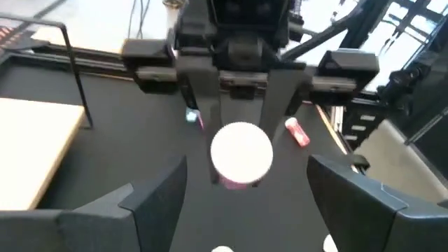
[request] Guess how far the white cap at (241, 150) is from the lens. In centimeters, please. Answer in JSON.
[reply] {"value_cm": 9.8}
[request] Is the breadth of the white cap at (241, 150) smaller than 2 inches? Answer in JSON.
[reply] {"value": true}
